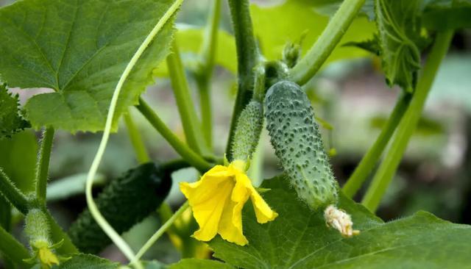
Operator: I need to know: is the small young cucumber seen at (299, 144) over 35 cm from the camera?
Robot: yes
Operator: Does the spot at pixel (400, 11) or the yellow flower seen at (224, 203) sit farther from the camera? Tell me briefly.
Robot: The spot at pixel (400, 11), by depth.
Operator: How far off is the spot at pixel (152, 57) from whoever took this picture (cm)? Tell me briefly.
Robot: Around 59.6 cm.
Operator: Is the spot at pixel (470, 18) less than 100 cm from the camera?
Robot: yes
